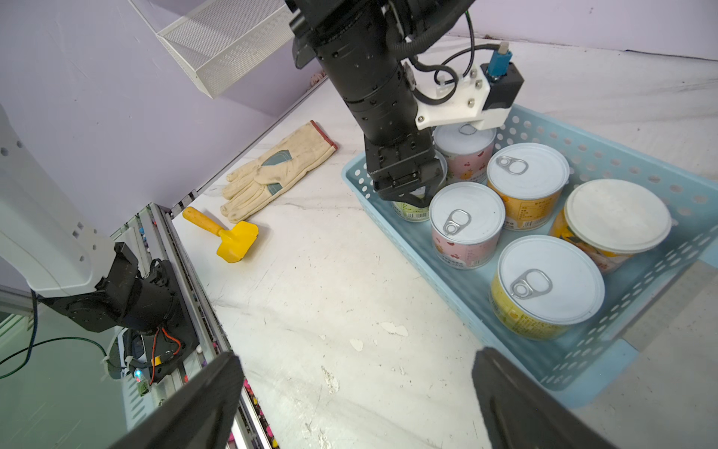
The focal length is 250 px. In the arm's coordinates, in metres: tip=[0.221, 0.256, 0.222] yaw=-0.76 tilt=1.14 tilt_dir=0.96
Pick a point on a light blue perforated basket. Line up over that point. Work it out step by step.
Light blue perforated basket: pixel (594, 357)
Going straight down, the gripper lands at: (417, 402)
Offset right in the picture ≈ 0.130 m
Offset up in the picture ≈ 0.019 m
Picture right, in the arm's axes = (cos(yaw), sin(yaw)) = (cos(-0.76), sin(-0.76)) = (0.725, -0.689)
Picture up, in the arm's axes = (-sin(yaw), cos(yaw)) = (0.689, 0.725)
Move = offset right × picture right + offset up × picture up = 0.130 × (0.725, -0.689) + 0.019 × (0.689, 0.725) = (0.107, -0.076) m
Goal = tip + move = (0.221, 0.256) + (0.107, -0.076) = (0.328, 0.180) m
Length of the move = √(0.107² + (-0.076)²) = 0.131 m
Lined up to begin with (within 0.02 m)? 0.131 ≥ 0.02, so no
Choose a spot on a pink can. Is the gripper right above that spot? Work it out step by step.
Pink can: pixel (467, 212)
Going straight down, the gripper lands at: (417, 402)
Offset right in the picture ≈ 0.082 m
Offset up in the picture ≈ 0.154 m
Picture right, in the arm's axes = (cos(yaw), sin(yaw)) = (cos(-0.76), sin(-0.76)) = (0.725, -0.689)
Picture up, in the arm's axes = (-sin(yaw), cos(yaw)) = (0.689, 0.725)
Move = offset right × picture right + offset up × picture up = 0.082 × (0.725, -0.689) + 0.154 × (0.689, 0.725) = (0.166, 0.055) m
Goal = tip + move = (0.221, 0.256) + (0.166, 0.055) = (0.387, 0.311) m
Length of the move = √(0.166² + 0.055²) = 0.175 m
Lined up (within 0.02 m)? 0.175 ≥ 0.02, so no
